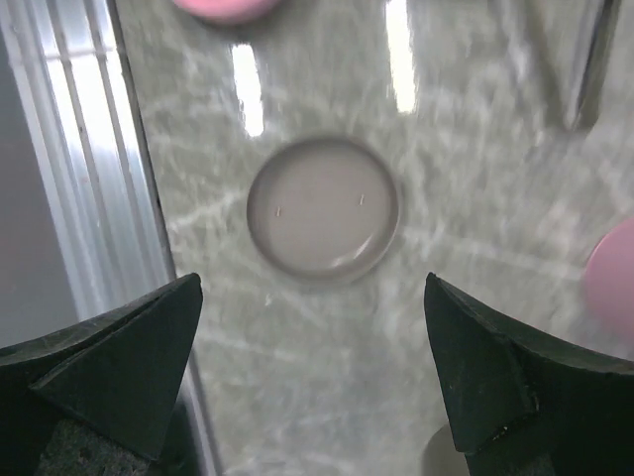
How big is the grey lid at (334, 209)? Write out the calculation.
Physical size ≈ 11.8 cm
Edges: (248, 209), (398, 209)
Size in the image = 398 - 248 = 150 px
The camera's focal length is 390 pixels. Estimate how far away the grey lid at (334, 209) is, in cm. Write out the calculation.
Depth = focal length * physical size / size in the image = 390 * 11.8 / 150 = 30.7 cm
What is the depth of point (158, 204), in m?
0.319
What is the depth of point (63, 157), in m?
0.316
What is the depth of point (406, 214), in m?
0.304
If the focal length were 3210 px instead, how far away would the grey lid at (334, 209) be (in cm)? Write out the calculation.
Depth = focal length * physical size / size in the image = 3210 * 11.8 / 150 = 252.5 cm
